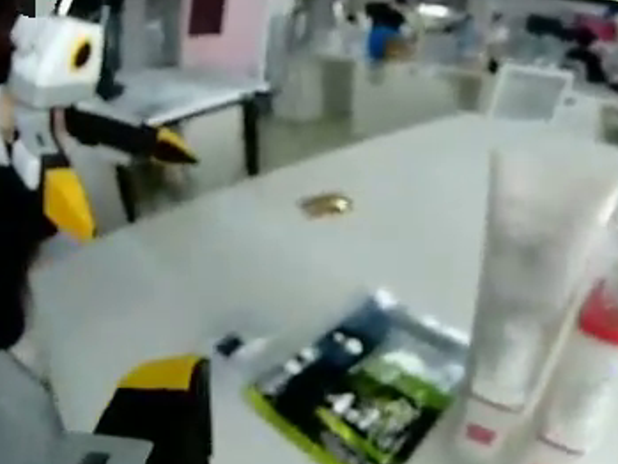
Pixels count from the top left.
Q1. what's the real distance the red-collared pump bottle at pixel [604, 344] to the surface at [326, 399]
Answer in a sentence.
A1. distance from the red-collared pump bottle at pixel [604, 344] to the surface at [326, 399] is roughly 18.4 cm

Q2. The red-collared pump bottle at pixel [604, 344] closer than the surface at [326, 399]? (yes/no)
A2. Yes.

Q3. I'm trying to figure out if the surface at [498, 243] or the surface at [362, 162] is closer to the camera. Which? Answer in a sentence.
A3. From the camera's viewpoint, the closer of the surface at [498, 243] and the surface at [362, 162] is the surface at [498, 243].

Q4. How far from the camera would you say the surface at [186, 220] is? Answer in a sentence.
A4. The camera sees the surface at [186, 220] at a depth of 49.9 cm.

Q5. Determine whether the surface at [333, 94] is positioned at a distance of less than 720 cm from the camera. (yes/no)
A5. Yes.

